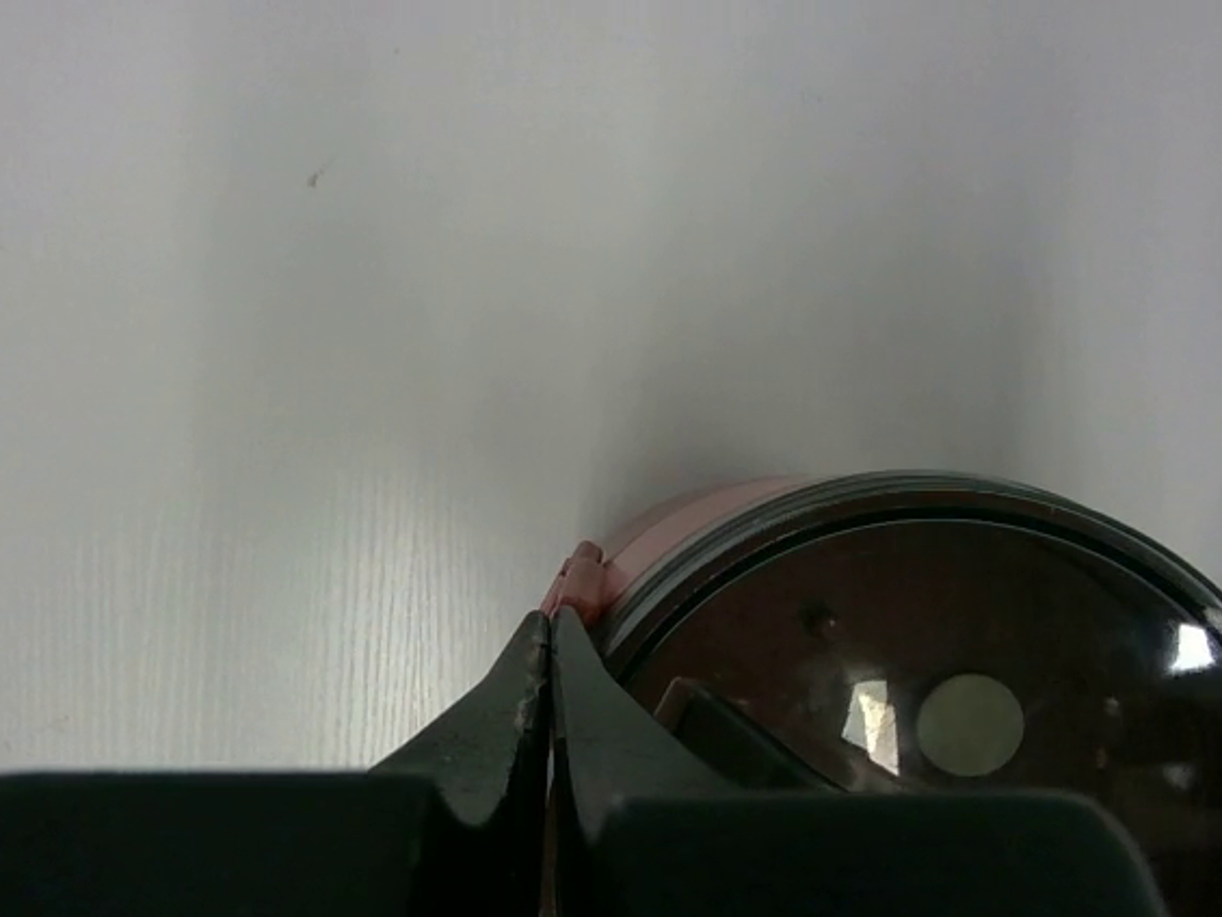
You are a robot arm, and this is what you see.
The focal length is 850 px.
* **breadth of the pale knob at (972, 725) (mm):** 21
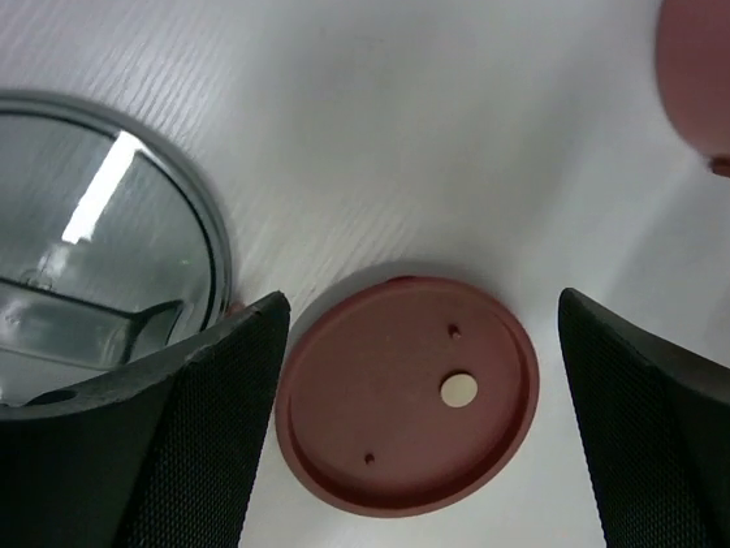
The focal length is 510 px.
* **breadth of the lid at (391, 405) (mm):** 144
